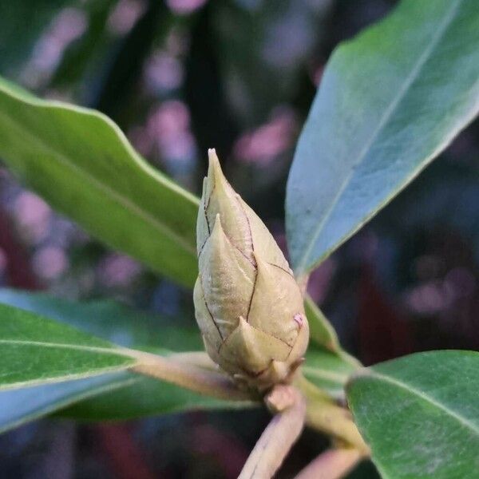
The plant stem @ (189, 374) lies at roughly 15.1 centimetres from the camera.
